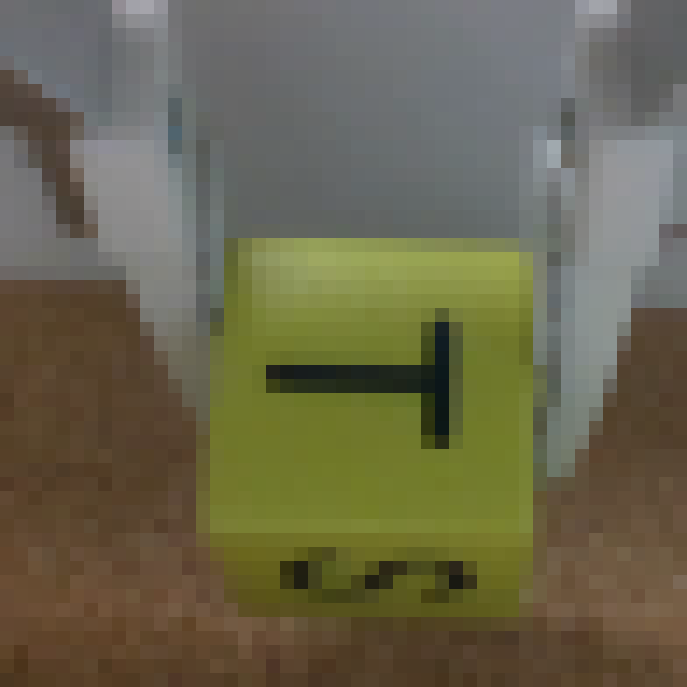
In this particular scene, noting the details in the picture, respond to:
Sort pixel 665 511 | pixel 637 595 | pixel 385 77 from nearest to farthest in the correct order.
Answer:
1. pixel 637 595
2. pixel 665 511
3. pixel 385 77

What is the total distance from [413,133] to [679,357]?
121 mm

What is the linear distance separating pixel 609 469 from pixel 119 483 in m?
0.113

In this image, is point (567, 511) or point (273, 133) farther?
point (273, 133)

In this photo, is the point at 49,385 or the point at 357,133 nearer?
the point at 49,385

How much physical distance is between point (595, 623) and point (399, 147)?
29.2cm

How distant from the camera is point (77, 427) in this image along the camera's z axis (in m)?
0.309

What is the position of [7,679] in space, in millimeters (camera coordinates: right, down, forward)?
(-44, 44, 197)

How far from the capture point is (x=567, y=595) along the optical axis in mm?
248

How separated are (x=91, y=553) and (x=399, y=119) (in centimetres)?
28.9

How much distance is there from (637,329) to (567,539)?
0.226 metres

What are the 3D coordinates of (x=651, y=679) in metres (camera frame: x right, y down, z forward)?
(0.046, 0.050, 0.217)

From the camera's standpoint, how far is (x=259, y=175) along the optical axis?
50.2cm

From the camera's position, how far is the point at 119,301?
1.438 ft

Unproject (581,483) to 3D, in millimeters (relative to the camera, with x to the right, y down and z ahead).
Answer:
(51, 30, 314)

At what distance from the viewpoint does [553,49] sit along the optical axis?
502 mm

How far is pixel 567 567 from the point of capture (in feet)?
0.857

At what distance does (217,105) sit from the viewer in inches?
19.38

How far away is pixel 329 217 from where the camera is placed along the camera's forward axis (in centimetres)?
51.0

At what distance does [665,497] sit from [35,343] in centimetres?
16.4

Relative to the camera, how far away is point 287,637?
217 millimetres

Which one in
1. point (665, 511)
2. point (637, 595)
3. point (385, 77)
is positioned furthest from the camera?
point (385, 77)
